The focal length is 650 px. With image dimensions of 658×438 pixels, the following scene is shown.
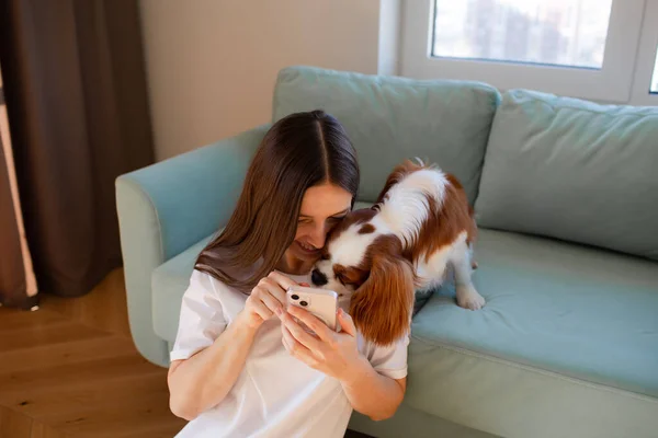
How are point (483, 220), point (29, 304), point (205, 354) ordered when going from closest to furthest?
point (205, 354) → point (483, 220) → point (29, 304)

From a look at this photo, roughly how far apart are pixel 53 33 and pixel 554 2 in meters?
1.80

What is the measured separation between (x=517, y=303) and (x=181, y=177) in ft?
3.26

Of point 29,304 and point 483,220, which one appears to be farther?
point 29,304

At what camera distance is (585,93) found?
2.33m

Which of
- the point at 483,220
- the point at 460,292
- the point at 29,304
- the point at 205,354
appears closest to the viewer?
the point at 205,354

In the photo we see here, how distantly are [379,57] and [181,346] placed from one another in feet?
5.18

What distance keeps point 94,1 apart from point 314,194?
173cm

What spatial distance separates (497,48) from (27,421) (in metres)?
2.06

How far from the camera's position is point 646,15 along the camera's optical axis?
215 cm

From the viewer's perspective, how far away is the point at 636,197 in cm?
175

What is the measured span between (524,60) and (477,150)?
63 cm

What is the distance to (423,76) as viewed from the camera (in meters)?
2.58

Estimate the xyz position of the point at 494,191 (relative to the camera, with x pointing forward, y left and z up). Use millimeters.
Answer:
(1948, -496, 84)

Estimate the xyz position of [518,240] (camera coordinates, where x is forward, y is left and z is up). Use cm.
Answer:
(194, -57, -6)

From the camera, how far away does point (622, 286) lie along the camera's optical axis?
5.46 ft

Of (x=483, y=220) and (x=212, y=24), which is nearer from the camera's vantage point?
(x=483, y=220)

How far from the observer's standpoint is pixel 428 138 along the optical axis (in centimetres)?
204

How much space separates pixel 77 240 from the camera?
2.58 metres

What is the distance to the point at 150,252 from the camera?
1808 millimetres

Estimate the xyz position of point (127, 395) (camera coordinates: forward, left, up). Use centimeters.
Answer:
(203, 63, -55)

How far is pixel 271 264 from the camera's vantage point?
1.19 m

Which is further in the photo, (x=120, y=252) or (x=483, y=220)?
(x=120, y=252)
